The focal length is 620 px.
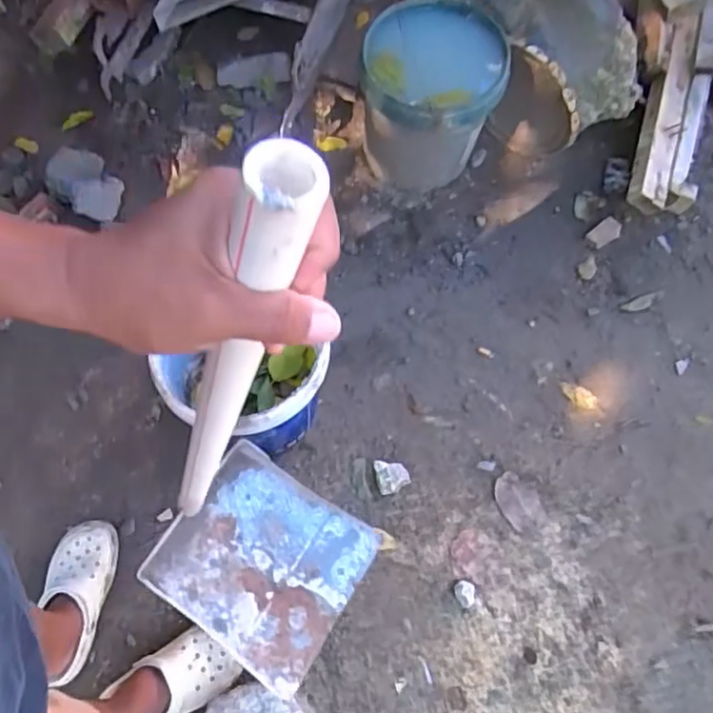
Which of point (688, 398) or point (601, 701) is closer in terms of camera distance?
point (601, 701)

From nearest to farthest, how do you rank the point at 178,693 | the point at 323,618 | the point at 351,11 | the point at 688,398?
1. the point at 323,618
2. the point at 178,693
3. the point at 688,398
4. the point at 351,11

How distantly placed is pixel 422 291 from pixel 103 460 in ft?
2.54

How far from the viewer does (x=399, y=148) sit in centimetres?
136.6

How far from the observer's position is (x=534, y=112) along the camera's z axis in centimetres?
149.6

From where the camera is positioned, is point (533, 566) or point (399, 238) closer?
point (533, 566)

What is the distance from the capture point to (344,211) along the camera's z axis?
144.4cm

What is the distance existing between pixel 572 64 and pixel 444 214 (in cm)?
41.9

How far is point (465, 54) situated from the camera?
4.626ft

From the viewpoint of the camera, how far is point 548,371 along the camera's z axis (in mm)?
1360

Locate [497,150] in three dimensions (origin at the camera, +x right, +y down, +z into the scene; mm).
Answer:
(355, -522, 1614)

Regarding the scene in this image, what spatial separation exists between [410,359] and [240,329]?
1086 millimetres

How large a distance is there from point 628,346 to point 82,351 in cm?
117.0

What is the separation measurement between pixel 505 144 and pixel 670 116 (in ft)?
1.19

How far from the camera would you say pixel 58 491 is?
4.055 ft

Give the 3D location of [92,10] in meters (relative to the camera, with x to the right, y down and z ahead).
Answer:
(-0.578, -0.757, 1.340)

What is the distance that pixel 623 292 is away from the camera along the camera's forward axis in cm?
144.3

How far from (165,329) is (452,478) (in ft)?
3.42

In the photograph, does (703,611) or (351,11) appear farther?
(351,11)

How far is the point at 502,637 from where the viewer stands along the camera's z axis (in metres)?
1.14

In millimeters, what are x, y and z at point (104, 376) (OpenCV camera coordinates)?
(-530, 42, 1274)

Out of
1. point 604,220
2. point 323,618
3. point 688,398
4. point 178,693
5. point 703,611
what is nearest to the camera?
point 323,618

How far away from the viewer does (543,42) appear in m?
1.39
